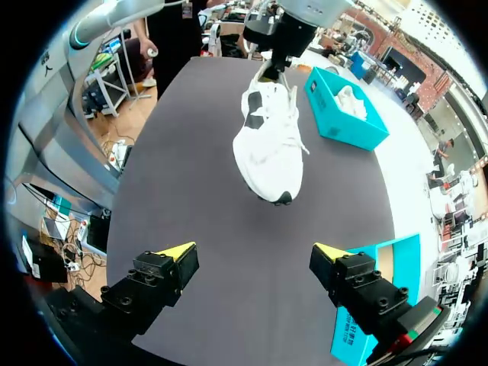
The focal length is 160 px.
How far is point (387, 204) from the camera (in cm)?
49.4
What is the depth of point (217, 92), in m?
0.55
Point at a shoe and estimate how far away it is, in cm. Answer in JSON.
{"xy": [268, 146], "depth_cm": 22.6}
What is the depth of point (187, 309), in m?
0.27
